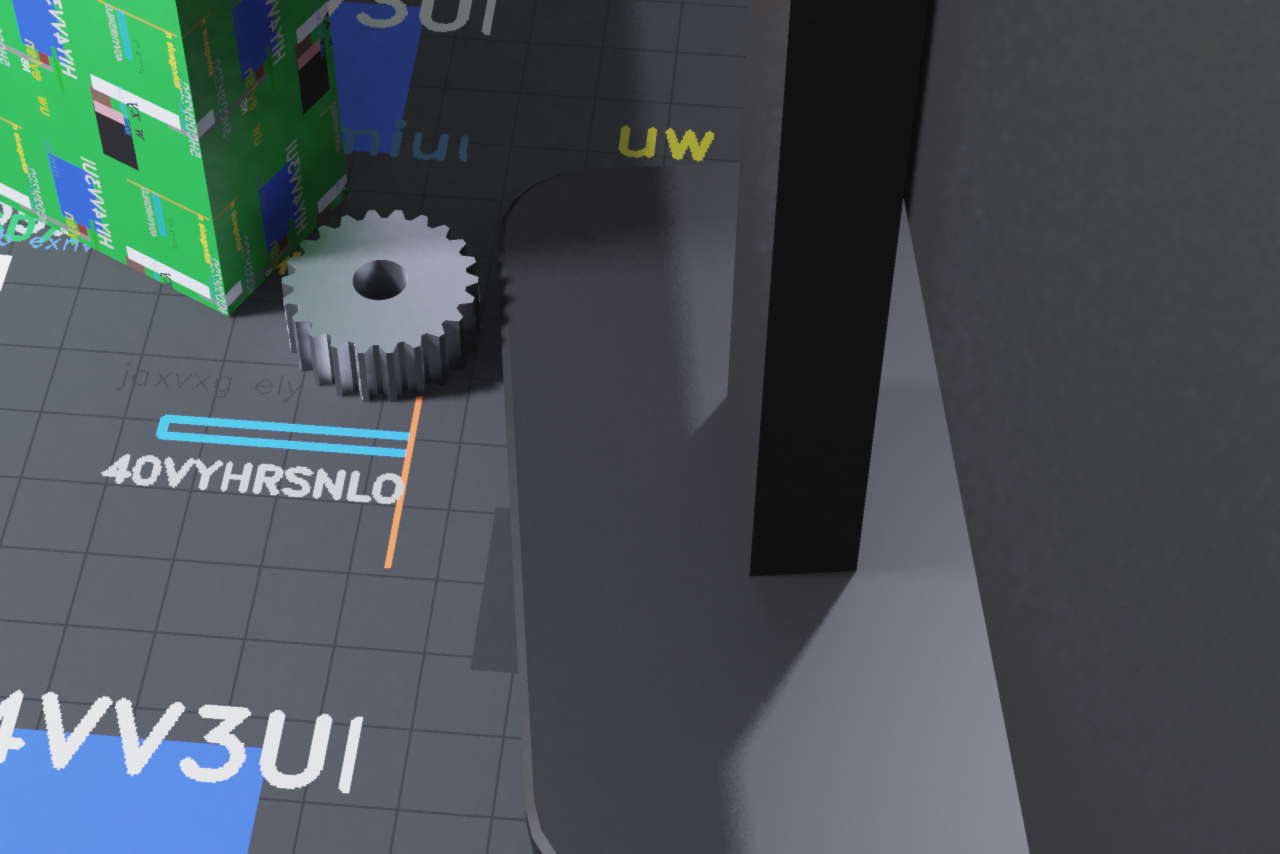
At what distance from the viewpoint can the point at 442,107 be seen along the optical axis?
0.709m

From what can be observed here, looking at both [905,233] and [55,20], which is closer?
[55,20]

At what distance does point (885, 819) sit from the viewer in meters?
0.554

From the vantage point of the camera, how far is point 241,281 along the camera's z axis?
0.656 metres

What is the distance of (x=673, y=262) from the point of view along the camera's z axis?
0.659 meters

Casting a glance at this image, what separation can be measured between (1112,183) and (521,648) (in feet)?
0.895

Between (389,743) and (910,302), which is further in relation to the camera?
(910,302)

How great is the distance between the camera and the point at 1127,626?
34.3 centimetres

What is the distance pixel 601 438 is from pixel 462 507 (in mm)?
37

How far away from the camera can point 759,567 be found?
0.593 metres

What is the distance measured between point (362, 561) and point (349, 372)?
54 millimetres

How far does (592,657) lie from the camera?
581 mm

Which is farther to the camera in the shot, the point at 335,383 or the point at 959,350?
the point at 335,383

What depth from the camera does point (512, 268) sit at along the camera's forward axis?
65.7 centimetres

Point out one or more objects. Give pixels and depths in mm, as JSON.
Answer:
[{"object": "gear", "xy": [382, 305], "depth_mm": 637}]

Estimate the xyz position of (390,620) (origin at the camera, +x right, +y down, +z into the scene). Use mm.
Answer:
(-58, 45, 599)

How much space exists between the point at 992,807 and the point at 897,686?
36 millimetres

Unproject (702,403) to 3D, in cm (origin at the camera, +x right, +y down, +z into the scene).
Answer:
(1.5, -0.6, 62.9)
